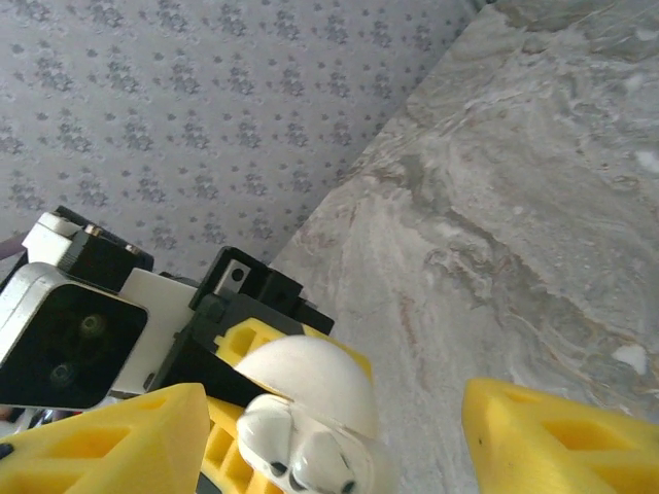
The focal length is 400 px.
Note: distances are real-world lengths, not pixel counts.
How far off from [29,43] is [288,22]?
1.200 feet

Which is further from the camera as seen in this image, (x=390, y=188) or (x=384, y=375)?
(x=390, y=188)

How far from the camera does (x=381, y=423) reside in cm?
39.0

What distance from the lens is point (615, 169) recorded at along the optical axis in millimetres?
366

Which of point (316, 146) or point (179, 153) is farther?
point (316, 146)

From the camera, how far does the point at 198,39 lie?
23.89 inches

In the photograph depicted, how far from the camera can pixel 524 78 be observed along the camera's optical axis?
1.718 ft

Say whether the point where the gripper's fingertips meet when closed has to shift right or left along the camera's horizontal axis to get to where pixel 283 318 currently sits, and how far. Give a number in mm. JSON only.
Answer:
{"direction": "left", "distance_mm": 18}

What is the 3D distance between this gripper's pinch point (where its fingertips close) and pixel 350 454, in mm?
17

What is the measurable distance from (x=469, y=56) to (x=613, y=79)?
27.5 cm

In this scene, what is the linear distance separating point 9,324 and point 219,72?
60.0 centimetres

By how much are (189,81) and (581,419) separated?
0.679 metres

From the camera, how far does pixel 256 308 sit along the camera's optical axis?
0.154m

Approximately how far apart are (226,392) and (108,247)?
0.241ft

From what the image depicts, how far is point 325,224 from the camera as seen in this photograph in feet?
2.200

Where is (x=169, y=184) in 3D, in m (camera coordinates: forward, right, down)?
(0.669, -0.270, -0.105)

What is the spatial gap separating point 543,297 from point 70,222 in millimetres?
348

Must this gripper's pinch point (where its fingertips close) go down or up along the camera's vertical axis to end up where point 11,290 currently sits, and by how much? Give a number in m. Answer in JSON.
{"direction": "up", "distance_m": 0.021}

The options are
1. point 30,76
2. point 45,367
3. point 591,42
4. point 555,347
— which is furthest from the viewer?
point 30,76

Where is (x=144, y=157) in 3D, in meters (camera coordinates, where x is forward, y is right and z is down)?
(0.639, -0.297, -0.143)

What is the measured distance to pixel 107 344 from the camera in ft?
0.467

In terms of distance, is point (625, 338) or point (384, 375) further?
point (384, 375)

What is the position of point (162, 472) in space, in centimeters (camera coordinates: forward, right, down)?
(7.2, -3.0, 4.1)

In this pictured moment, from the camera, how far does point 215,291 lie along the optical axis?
0.184 m

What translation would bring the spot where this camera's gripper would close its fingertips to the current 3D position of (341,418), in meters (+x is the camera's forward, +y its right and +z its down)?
(0.003, 0.001, 0.006)

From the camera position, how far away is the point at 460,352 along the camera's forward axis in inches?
14.67

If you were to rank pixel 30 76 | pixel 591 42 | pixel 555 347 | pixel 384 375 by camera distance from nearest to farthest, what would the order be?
pixel 555 347 → pixel 384 375 → pixel 591 42 → pixel 30 76
